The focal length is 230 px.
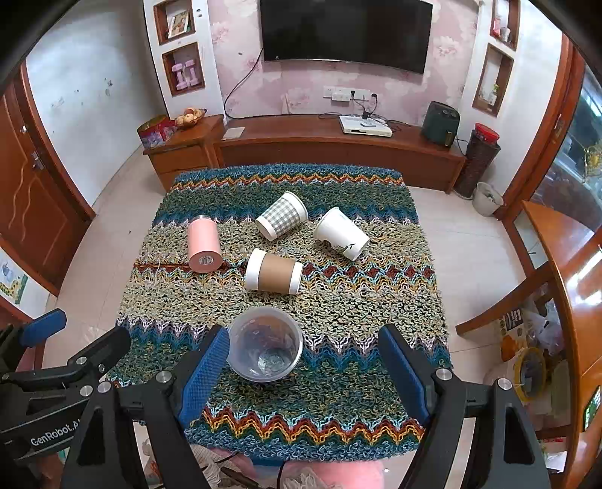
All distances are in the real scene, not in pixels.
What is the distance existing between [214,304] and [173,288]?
0.103m

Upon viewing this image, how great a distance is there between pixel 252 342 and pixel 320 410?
144 mm

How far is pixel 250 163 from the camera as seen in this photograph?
56.00 inches

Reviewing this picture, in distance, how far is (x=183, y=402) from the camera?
59 millimetres

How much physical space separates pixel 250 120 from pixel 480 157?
1709 millimetres

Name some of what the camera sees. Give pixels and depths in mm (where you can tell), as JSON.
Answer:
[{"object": "wooden TV cabinet", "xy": [331, 150], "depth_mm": 1321}, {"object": "white cup", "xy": [341, 233], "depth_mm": 397}, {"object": "knitted cloth", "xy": [338, 319], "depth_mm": 373}, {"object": "clear plastic cup", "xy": [266, 344]}, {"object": "brown-sleeved paper cup", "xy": [274, 276], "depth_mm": 357}, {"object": "grey checked cup", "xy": [282, 220], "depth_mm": 425}]

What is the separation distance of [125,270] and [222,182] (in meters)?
1.163

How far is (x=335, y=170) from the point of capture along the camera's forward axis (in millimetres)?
585

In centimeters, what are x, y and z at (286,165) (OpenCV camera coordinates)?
(-4.9, -27.6, 59.6)

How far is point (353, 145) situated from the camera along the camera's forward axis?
4.189 feet

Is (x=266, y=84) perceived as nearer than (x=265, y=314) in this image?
No

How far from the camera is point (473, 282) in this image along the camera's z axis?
1.134m

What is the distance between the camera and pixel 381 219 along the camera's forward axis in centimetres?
48.8

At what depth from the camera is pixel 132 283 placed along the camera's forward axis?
0.414 meters

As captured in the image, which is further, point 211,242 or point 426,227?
point 426,227

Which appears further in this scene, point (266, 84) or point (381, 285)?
point (266, 84)

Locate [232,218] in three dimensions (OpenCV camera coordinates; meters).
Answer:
(-0.163, -0.107, 0.501)

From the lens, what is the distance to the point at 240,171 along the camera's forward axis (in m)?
0.595
